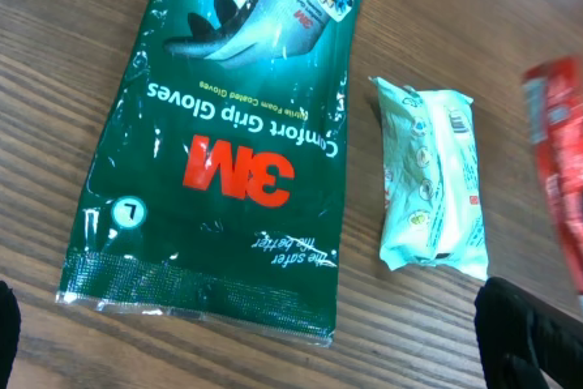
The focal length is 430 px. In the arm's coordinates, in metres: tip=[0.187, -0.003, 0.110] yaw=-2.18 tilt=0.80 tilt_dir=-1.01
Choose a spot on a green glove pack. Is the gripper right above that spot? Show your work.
Green glove pack: at (205, 239)
Spot straight below the gripper: (161, 285)
Gap right in the picture ≈ 0.020 m
Gap up in the picture ≈ 0.022 m
Picture right, in the arm's axes = (cos(yaw), sin(yaw)) = (cos(-2.18), sin(-2.18)) = (-0.572, -0.820)
Picture up, in the arm's axes = (-sin(yaw), cos(yaw)) = (0.820, -0.572)
Move = gap right · picture right + gap up · picture up = 0.020 · (-0.572, -0.820) + 0.022 · (0.820, -0.572) = (0.007, -0.029) m
New position = tip + move = (0.187, -0.003) + (0.007, -0.029) = (0.194, -0.032) m
Length of the move = √(0.007² + (-0.029)²) = 0.030 m
Lined up (within 0.02 m)? 0.030 ≥ 0.02, so no
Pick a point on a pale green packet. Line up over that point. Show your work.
Pale green packet: at (433, 227)
Spot straight below the gripper: (161, 285)
Gap right in the picture ≈ 0.150 m
Gap up in the picture ≈ 0.031 m
Picture right, in the arm's axes = (cos(yaw), sin(yaw)) = (cos(-2.18), sin(-2.18)) = (-0.572, -0.820)
Picture up, in the arm's axes = (-sin(yaw), cos(yaw)) = (0.820, -0.572)
Move = gap right · picture right + gap up · picture up = 0.150 · (-0.572, -0.820) + 0.031 · (0.820, -0.572) = (-0.060, -0.141) m
New position = tip + move = (0.187, -0.003) + (-0.060, -0.141) = (0.127, -0.144) m
Length of the move = √((-0.060)² + (-0.141)²) = 0.153 m
Already lined up (within 0.02 m)? 0.153 ≥ 0.02, so no
